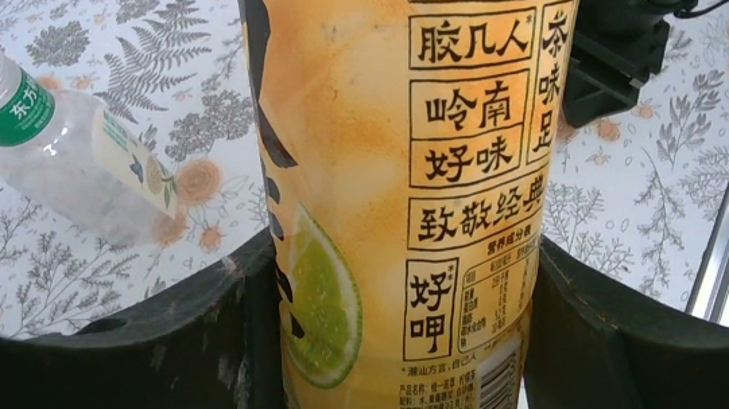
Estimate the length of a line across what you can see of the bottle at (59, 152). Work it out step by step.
Real size ~ 7.3 cm
Endpoints: (33, 199), (91, 97)
Apparent size = sqrt((91 - 33)**2 + (199 - 97)**2) = 117 px
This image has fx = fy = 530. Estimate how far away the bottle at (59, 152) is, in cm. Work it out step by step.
Distance = focal length * real size / apparent size = 530 * 7.3 / 117 = 33.1 cm
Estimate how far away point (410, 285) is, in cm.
8.2
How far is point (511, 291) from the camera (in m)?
0.093
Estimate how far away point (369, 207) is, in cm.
7.8
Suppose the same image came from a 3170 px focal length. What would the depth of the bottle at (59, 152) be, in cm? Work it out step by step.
Distance = focal length * real size / apparent size = 3170 * 7.3 / 117 = 197.8 cm
